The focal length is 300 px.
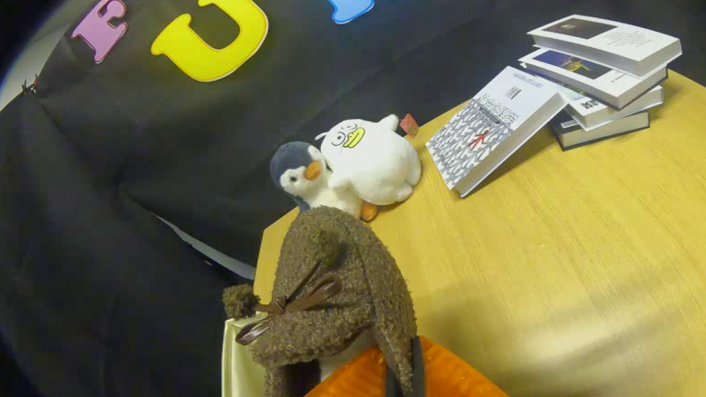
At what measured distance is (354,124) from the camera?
53.3 cm

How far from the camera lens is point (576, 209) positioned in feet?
1.002

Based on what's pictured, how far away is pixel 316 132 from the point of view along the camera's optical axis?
800 millimetres

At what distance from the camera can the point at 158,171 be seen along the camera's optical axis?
77.4cm

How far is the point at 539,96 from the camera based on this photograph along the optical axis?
35.3cm

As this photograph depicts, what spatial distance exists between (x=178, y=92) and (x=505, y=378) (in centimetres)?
95.4

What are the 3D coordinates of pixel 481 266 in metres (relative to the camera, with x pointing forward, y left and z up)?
(0.352, -0.167, -0.100)

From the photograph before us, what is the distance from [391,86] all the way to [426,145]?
0.277 m

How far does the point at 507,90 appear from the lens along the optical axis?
42.6 centimetres

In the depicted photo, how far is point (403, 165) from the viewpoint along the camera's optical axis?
51.1cm

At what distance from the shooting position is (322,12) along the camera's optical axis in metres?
0.585

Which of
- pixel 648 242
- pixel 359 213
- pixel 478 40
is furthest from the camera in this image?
pixel 478 40

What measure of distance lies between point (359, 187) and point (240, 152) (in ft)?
1.500

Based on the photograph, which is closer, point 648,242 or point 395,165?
point 648,242

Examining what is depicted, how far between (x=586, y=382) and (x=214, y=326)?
38.28 inches

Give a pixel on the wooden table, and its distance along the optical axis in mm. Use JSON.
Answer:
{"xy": [614, 250], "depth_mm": 240}

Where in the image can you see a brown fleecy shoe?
[332, 295]

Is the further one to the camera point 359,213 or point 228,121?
point 228,121

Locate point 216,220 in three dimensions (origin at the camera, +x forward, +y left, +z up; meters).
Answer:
(0.924, 0.463, -0.073)
